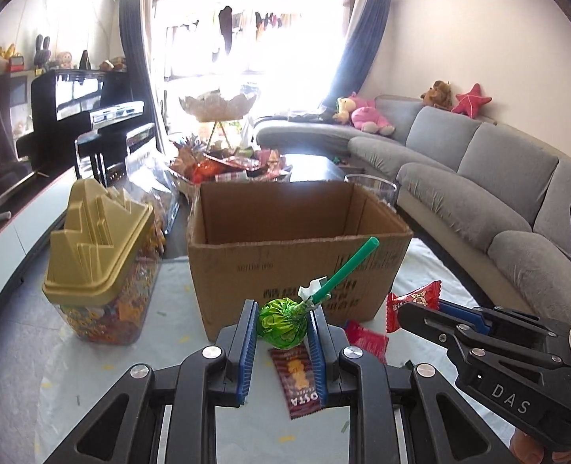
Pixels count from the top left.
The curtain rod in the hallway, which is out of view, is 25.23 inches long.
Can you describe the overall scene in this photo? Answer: A black gripper is holding up a shiny green object with a stick in a bright living room. Behind it, an open brown box and a few small packets sit on a pale surface. A long couch with soft toys on it runs along the right side, and a window lets in strong light at the back.
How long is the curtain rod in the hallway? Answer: 25.23 inches
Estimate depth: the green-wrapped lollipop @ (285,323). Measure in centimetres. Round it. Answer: around 11cm
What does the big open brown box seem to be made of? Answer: Cardboard
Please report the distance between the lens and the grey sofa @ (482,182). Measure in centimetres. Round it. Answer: around 116cm
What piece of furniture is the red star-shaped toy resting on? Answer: Sofa
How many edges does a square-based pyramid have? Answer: Eight edges
